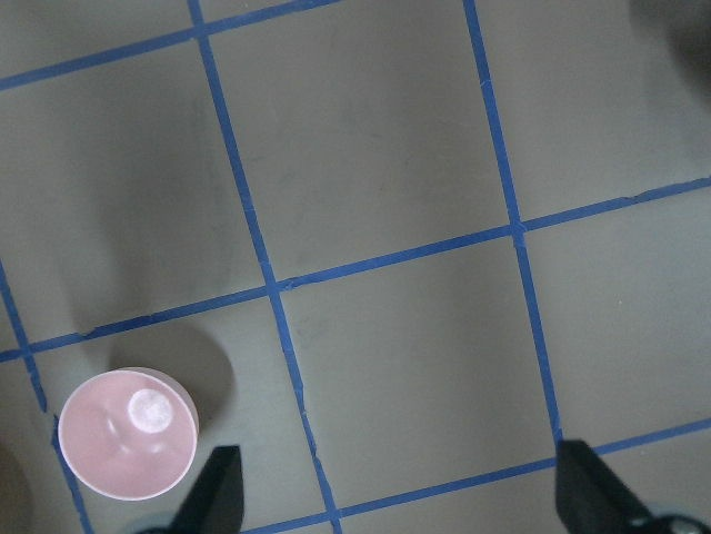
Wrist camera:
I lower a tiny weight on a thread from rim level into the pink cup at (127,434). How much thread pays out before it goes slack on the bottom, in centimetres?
5.4
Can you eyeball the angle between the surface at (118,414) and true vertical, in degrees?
86
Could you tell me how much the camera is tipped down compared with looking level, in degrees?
82
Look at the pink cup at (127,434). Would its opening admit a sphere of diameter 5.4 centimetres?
yes
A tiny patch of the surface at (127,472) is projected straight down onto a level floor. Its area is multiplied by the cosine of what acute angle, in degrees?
76
